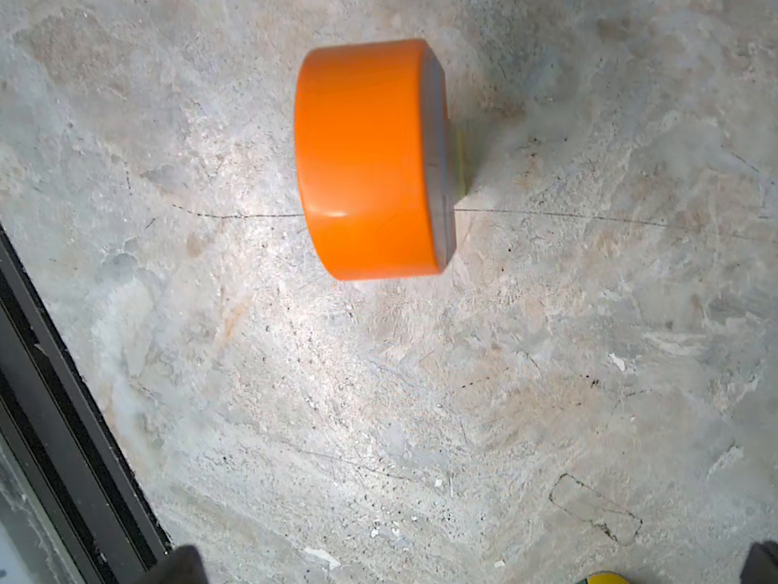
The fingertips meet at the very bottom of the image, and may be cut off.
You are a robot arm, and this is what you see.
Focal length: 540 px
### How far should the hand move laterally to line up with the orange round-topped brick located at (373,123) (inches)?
Left 1 in

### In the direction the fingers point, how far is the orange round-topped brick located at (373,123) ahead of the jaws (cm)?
7 cm

